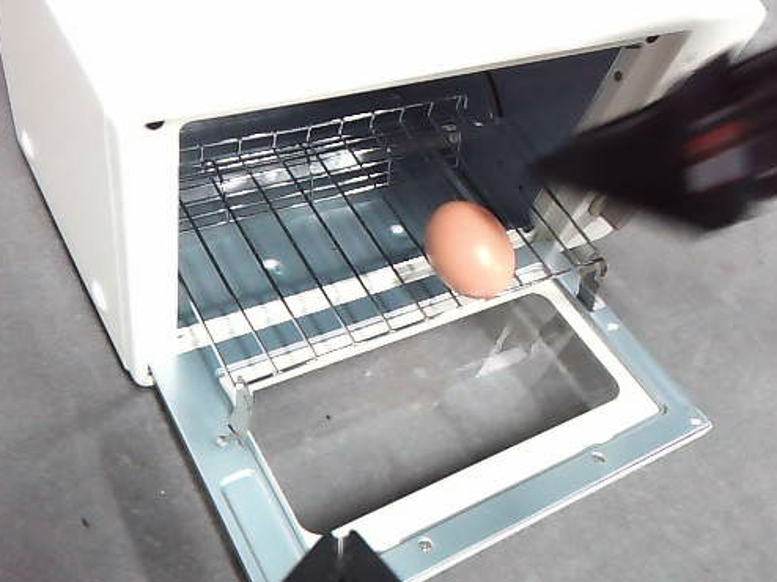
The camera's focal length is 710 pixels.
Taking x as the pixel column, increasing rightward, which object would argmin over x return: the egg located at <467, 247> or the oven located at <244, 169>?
The oven
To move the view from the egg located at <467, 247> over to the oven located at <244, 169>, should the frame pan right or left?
Left
